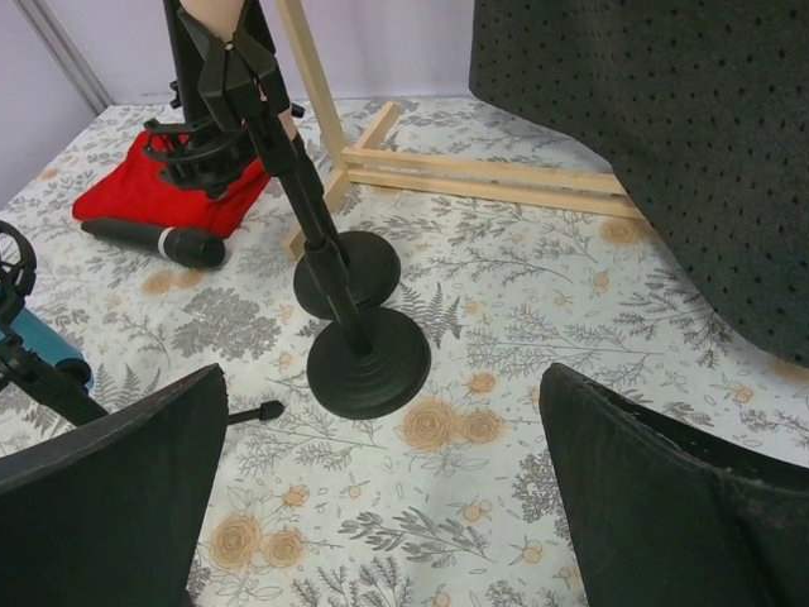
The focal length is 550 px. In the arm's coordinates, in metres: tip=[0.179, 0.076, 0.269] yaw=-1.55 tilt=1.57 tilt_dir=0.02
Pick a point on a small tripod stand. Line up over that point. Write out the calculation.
Small tripod stand: at (371, 359)
Spot straight below the gripper: (481, 596)
Error right in the image ≈ -0.072 m
Error up in the image ≈ 0.181 m
Image right, in the arm's axes = (cos(yaw), sin(yaw)) = (cos(-1.55), sin(-1.55)) = (0.021, -1.000)
Image up, in the arm's axes = (-sin(yaw), cos(yaw)) = (1.000, 0.021)
Move = error right · image right + error up · image up = -0.072 · (0.021, -1.000) + 0.181 · (1.000, 0.021) = (0.179, 0.076) m
New position = tip + move = (0.179, 0.076) + (0.179, 0.076) = (0.358, 0.152) m
Distance to move = √(0.179² + 0.076²) = 0.194 m
Lined up already (within 0.02 m)? 0.194 ≥ 0.02, so no
